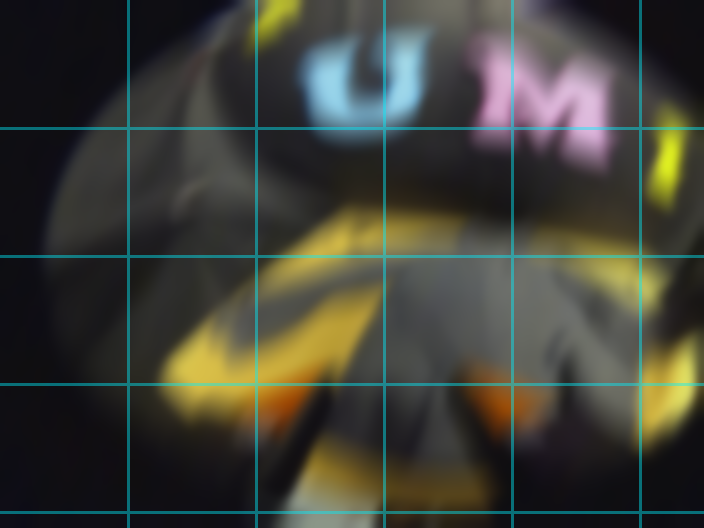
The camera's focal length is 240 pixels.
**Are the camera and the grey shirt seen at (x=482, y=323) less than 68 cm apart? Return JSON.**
{"value": true}

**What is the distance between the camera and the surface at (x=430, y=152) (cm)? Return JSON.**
{"value_cm": 47}

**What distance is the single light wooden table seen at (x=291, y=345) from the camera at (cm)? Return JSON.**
{"value_cm": 36}

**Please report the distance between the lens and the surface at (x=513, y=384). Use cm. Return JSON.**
{"value_cm": 20}

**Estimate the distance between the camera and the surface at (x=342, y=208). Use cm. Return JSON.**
{"value_cm": 76}

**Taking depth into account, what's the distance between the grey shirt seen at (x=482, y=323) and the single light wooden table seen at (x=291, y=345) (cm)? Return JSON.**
{"value_cm": 31}

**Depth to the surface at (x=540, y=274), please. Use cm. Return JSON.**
{"value_cm": 38}

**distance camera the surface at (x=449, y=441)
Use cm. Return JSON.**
{"value_cm": 17}

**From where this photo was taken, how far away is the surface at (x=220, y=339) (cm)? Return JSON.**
{"value_cm": 38}

